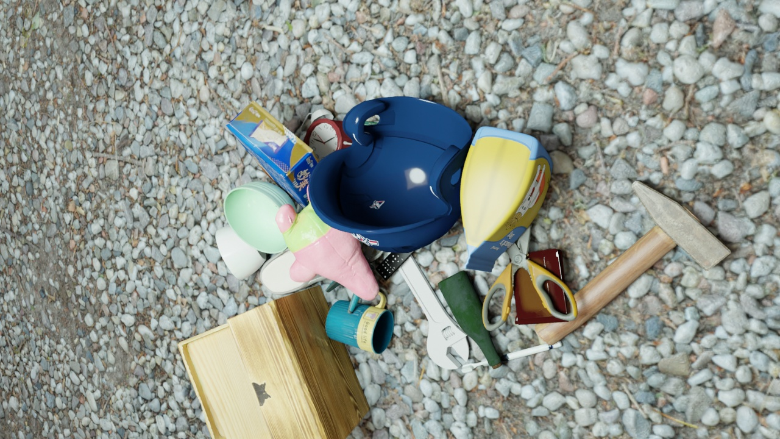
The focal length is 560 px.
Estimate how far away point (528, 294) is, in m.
0.90
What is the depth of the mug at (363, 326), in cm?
106.6
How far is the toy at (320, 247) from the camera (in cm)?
99.4
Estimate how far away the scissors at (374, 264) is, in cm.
105.4
